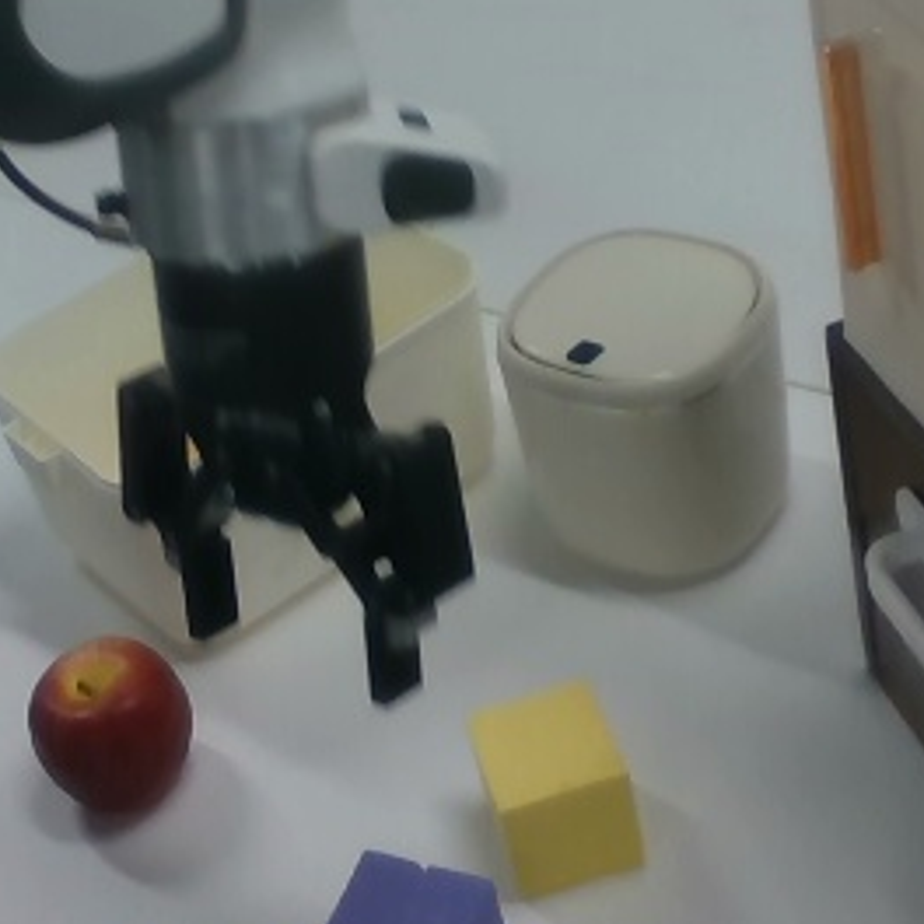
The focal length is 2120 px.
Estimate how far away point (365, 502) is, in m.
0.754
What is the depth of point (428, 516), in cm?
71.3
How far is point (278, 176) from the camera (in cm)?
68.5
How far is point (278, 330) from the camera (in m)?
0.706
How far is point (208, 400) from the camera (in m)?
0.719
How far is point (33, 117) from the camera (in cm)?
61.8
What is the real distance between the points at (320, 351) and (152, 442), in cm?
10.8
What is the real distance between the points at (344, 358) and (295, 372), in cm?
1.9
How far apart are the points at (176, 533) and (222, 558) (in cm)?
2.5
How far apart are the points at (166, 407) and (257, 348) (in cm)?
9.2
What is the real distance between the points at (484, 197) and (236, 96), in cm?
9.1
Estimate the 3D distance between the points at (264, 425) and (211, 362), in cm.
4.2
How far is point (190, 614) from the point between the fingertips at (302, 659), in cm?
4.9
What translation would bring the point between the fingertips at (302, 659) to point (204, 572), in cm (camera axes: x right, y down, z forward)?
-3.7, -3.0, 1.7
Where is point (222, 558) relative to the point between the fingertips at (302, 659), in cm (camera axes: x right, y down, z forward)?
-3.1, -3.4, 2.3
